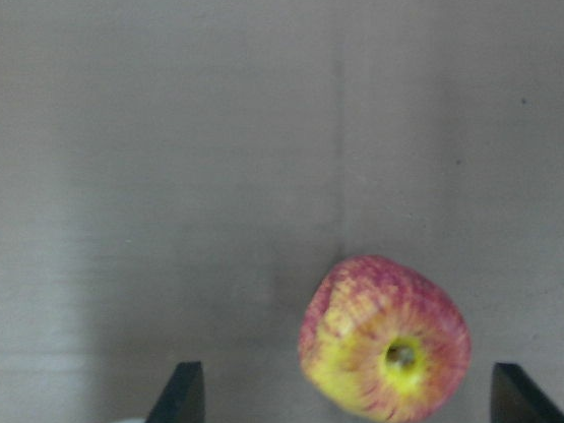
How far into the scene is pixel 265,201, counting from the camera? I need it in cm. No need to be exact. about 24 centimeters
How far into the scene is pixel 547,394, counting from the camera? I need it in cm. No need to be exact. about 25 centimeters
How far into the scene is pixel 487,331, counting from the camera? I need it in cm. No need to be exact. about 24 centimeters
